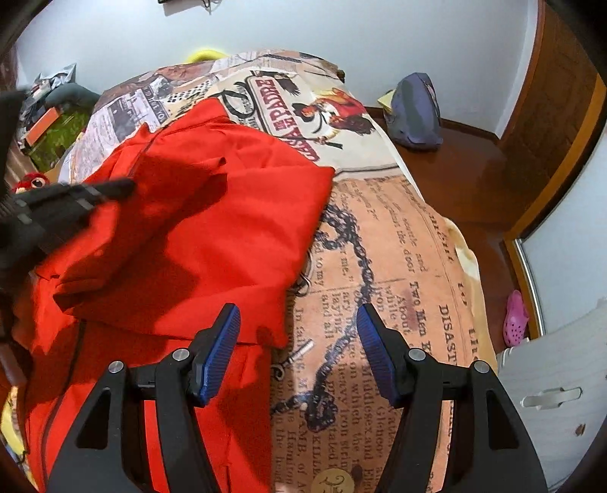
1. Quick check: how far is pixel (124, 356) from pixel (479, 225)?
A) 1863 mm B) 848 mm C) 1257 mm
C)
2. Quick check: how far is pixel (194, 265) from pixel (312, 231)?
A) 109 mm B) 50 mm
A)
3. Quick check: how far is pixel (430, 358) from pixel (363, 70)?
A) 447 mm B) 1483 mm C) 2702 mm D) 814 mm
B)
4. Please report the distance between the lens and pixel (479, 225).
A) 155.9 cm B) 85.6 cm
B)
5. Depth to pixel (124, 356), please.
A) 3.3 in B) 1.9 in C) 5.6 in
C)
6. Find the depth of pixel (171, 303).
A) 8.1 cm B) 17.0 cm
B)
